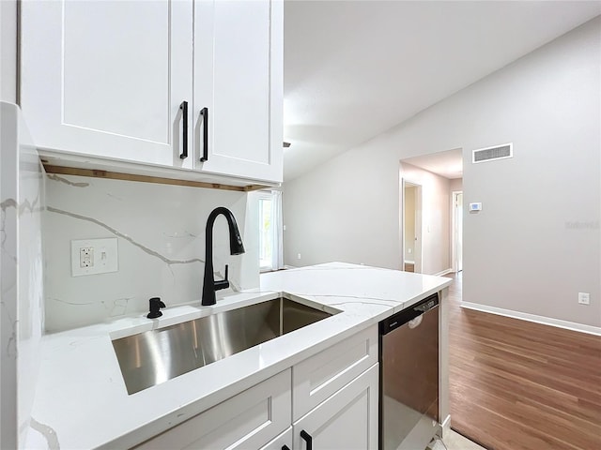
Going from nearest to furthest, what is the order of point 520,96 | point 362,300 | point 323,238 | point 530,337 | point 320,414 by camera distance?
point 320,414
point 362,300
point 530,337
point 520,96
point 323,238

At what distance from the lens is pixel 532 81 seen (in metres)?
3.27

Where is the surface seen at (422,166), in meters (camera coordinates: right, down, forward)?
(2.28, -1.10, 5.03)

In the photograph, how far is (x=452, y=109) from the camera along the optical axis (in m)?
3.94

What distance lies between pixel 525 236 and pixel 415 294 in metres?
3.09

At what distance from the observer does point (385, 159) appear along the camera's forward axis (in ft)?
15.7

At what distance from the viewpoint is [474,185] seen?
373 cm

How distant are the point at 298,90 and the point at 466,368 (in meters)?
3.35

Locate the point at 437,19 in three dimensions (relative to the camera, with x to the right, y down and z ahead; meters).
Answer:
(1.36, -2.05, 2.66)

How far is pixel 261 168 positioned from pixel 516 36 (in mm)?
3743

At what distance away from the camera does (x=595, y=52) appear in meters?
2.88

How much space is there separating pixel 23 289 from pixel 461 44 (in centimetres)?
404

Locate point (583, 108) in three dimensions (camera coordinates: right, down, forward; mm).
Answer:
(3124, -1290, 2953)

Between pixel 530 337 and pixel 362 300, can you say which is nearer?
pixel 362 300

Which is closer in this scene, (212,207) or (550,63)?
(212,207)

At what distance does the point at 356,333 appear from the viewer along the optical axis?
92 centimetres

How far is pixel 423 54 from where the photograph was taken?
307 cm

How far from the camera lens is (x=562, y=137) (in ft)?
10.1

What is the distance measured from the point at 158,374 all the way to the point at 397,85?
394cm

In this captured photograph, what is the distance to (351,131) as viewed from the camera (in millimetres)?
4629

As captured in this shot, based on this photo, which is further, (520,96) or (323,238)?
(323,238)

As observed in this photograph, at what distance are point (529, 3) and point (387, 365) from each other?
370 cm

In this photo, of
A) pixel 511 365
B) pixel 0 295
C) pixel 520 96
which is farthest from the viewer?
pixel 520 96
